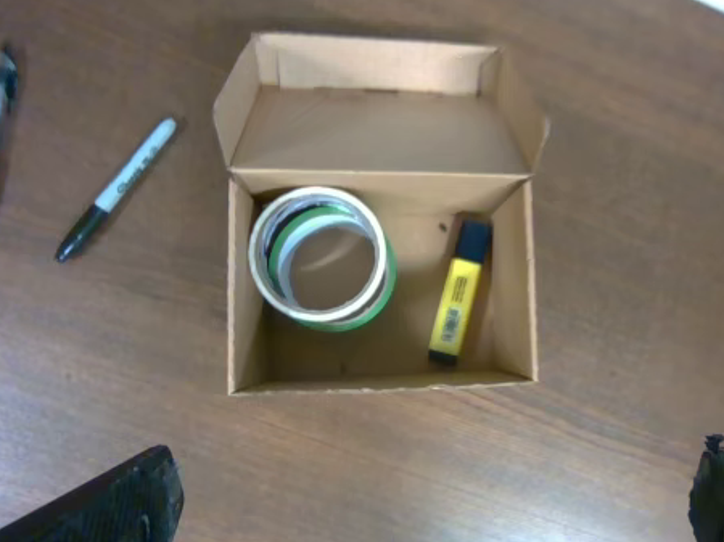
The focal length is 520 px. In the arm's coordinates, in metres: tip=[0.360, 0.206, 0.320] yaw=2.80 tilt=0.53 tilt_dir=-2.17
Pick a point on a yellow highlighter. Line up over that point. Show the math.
Yellow highlighter: at (477, 234)
Going straight down, the gripper lands at: (379, 360)
Gap right in the image ≈ 0.078 m
Gap up in the image ≈ 0.103 m
Image right, in the arm's axes = (cos(yaw), sin(yaw)) = (cos(2.80), sin(2.80)) = (-0.942, 0.335)
Image up, in the arm's axes = (-sin(yaw), cos(yaw)) = (-0.335, -0.942)
Move = gap right * image right + gap up * image up = 0.078 * (-0.942, 0.335) + 0.103 * (-0.335, -0.942) = (-0.108, -0.071) m
Target = tip + move = (0.360, 0.206) + (-0.108, -0.071) = (0.252, 0.135) m
Length of the move = sqrt((-0.108)^2 + (-0.071)^2) = 0.129 m
Lined up before the move (within 0.02 m)? 0.129 >= 0.02, so no
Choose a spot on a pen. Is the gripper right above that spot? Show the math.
Pen: at (115, 190)
Going straight down, the gripper lands at: (379, 360)
Gap right in the image ≈ -0.204 m
Gap up in the image ≈ 0.130 m
Image right, in the arm's axes = (cos(yaw), sin(yaw)) = (cos(2.80), sin(2.80)) = (-0.942, 0.335)
Image up, in the arm's axes = (-sin(yaw), cos(yaw)) = (-0.335, -0.942)
Move = gap right * image right + gap up * image up = -0.204 * (-0.942, 0.335) + 0.130 * (-0.335, -0.942) = (0.149, -0.191) m
Target = tip + move = (0.360, 0.206) + (0.149, -0.191) = (0.509, 0.015) m
Length of the move = sqrt(0.149^2 + (-0.191)^2) = 0.242 m
Lined up (within 0.02 m)? 0.242 >= 0.02, so no
